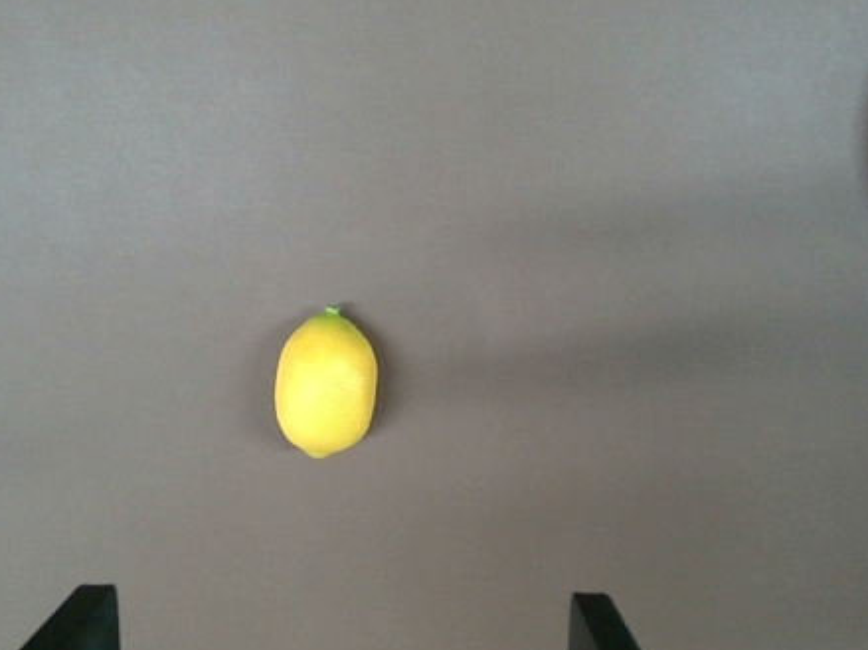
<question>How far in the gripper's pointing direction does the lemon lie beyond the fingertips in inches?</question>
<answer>11.3</answer>
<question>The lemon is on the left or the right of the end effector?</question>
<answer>left</answer>
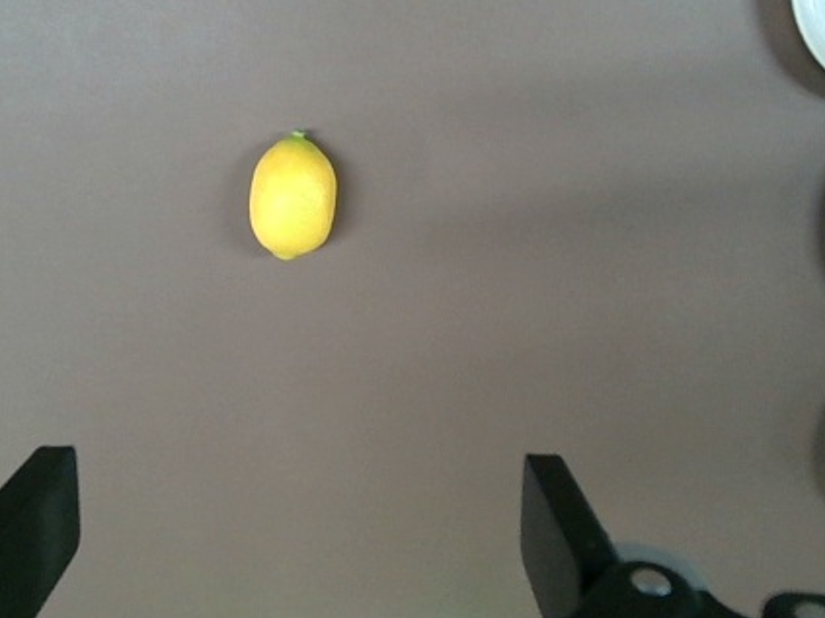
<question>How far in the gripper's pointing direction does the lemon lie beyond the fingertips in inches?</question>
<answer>14.5</answer>
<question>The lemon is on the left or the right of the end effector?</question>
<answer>left</answer>
